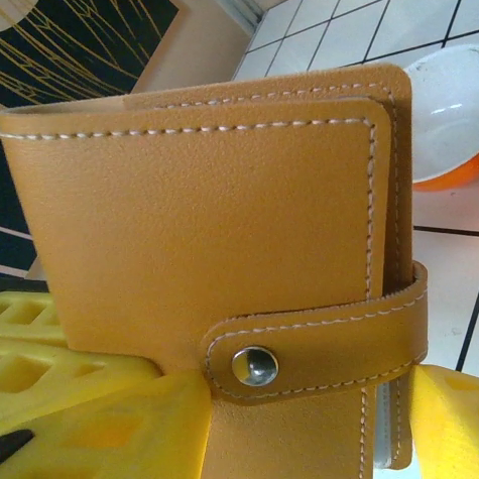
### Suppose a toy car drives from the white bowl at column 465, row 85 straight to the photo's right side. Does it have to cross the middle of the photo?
No.

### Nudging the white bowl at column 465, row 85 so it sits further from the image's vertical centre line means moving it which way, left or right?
Right.

